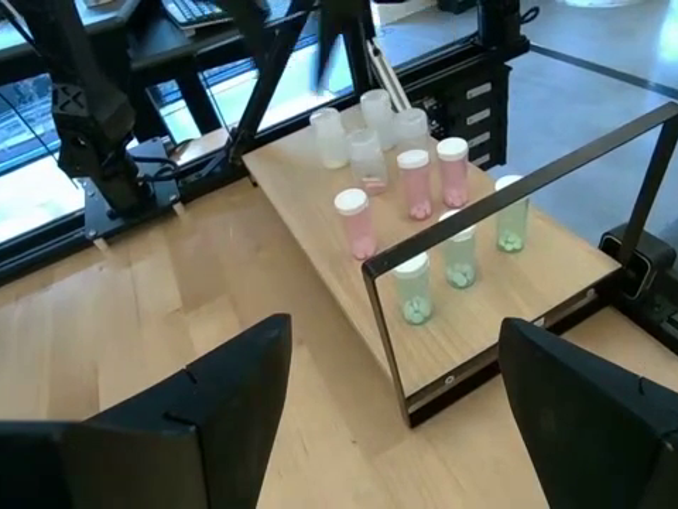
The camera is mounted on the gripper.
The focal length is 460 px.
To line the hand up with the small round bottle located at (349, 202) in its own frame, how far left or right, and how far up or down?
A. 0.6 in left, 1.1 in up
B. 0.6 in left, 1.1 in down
B. 0.6 in left, 1.1 in down
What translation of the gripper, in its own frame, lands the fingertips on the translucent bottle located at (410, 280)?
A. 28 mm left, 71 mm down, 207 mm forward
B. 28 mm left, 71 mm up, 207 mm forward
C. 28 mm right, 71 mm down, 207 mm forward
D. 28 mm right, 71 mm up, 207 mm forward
C. 28 mm right, 71 mm down, 207 mm forward
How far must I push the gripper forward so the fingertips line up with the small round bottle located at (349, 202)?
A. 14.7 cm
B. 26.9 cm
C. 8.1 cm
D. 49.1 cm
B. 26.9 cm
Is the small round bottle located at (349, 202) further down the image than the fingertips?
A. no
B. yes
A. no
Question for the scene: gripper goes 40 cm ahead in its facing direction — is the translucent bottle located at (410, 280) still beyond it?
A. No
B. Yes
A. No
